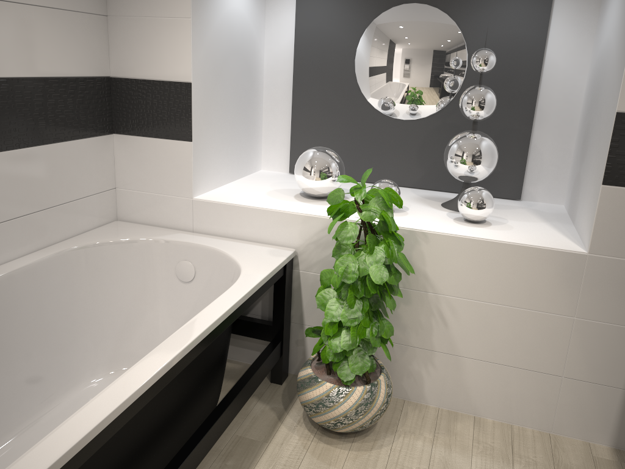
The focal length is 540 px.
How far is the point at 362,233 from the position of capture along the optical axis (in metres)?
2.44

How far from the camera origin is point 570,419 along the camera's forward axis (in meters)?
2.35

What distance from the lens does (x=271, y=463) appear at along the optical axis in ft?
6.97

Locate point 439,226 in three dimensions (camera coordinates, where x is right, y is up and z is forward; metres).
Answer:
(0.57, -0.04, 2.42)

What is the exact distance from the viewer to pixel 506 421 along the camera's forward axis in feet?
8.01

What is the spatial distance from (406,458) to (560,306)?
0.89m

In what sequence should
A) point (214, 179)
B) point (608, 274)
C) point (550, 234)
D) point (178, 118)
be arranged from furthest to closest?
point (214, 179), point (178, 118), point (550, 234), point (608, 274)

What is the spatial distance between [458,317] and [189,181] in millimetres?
1419

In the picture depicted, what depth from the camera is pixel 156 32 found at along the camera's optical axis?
99.0 inches

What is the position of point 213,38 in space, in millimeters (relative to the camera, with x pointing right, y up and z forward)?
(-487, 874, 2658)

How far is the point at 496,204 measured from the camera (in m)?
2.88

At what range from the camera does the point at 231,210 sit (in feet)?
8.60

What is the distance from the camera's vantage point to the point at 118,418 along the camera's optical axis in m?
1.39

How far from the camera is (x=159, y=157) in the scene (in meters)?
2.68

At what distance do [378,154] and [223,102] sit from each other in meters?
0.94

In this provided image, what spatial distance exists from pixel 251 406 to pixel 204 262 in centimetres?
70

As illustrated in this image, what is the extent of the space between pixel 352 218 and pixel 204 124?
34.7 inches

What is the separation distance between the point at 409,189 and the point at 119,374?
183cm

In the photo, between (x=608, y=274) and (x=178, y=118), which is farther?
(x=178, y=118)

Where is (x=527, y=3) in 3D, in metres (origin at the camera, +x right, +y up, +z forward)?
(1.08, 1.08, 2.73)

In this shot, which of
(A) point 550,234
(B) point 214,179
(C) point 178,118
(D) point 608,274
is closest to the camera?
(D) point 608,274

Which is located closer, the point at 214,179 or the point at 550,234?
the point at 550,234

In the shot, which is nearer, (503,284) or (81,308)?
(503,284)
